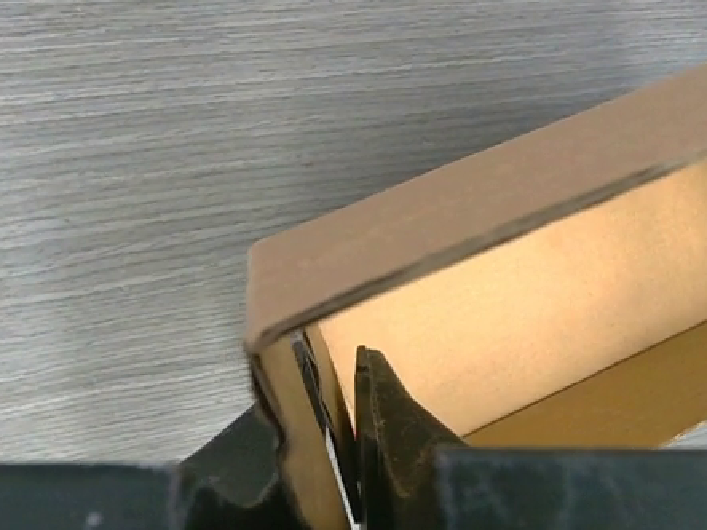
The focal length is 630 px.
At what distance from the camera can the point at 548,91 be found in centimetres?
26.1

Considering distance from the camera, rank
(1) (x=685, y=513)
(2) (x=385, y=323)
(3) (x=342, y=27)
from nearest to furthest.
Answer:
(1) (x=685, y=513) < (2) (x=385, y=323) < (3) (x=342, y=27)

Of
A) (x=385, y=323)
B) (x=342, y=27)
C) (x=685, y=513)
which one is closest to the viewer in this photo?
(x=685, y=513)

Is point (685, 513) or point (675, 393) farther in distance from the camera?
point (675, 393)

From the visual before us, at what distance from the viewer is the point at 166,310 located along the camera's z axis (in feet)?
0.742

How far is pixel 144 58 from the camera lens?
227mm

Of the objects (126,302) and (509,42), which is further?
(509,42)

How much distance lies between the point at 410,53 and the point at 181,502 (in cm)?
23.8

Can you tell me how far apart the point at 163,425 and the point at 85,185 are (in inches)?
3.53

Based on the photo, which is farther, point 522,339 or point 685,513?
point 522,339

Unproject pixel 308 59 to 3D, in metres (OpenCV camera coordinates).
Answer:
(-0.017, -0.077, 0.240)

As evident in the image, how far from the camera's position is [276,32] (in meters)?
0.237

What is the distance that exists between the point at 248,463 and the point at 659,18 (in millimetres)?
279

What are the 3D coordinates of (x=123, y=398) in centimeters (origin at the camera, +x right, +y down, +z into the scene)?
(-8.2, 4.8, 22.2)

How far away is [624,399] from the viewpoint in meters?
0.225

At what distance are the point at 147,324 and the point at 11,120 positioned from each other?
3.31 inches

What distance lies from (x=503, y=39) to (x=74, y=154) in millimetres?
172

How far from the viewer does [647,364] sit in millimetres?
237

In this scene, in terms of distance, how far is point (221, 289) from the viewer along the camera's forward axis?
0.756 ft

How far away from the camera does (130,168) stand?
225 mm

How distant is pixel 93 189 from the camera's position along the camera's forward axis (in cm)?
22.2

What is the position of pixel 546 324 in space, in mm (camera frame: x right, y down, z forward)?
(72, 22, 232)

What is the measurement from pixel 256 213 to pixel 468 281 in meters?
0.082
